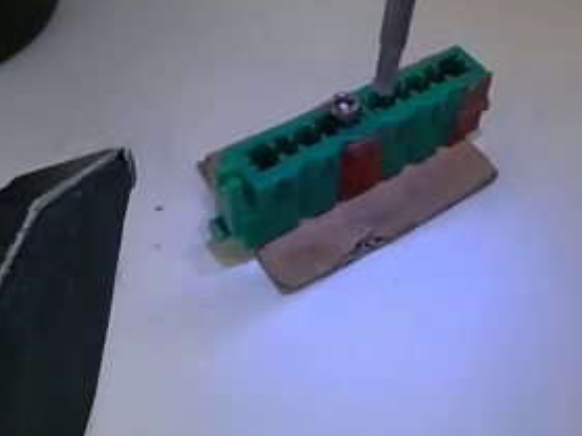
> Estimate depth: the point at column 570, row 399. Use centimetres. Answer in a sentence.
The camera is 11.8 cm from the point at column 570, row 399.
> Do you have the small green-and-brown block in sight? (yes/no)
Yes
